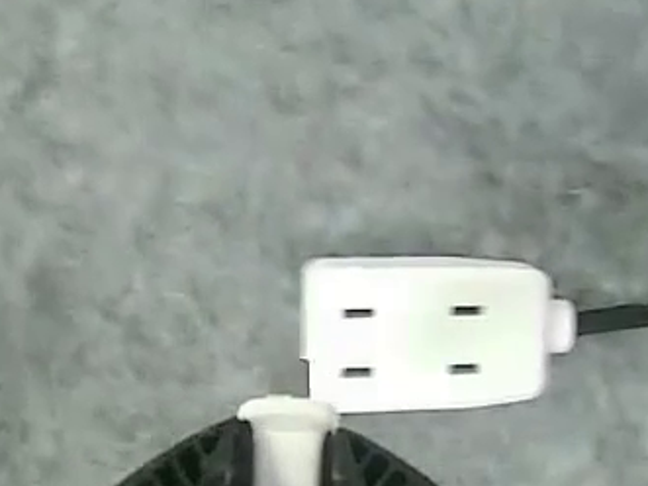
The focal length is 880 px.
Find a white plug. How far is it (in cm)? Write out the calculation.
Position in the image: (402, 334)
Endpoints: (438, 257), (438, 408)
Span in pixels = 408 - 257 = 151 px
True span ≈ 3.1 cm
Distance from the camera = focal length * true span / span in pixels = 880 * 3.1 / 151 = 18.1 cm
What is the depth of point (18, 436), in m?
0.20
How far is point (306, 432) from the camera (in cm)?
12.7
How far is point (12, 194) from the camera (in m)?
0.20
